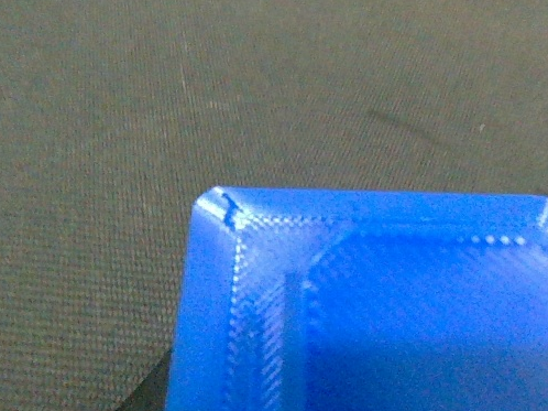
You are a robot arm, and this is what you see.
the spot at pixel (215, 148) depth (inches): 6.2
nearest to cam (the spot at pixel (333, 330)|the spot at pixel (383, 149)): spot at pixel (333, 330)
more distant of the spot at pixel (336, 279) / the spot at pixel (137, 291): spot at pixel (137, 291)
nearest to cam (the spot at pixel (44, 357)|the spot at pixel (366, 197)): spot at pixel (366, 197)
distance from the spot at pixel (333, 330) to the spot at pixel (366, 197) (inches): 0.9
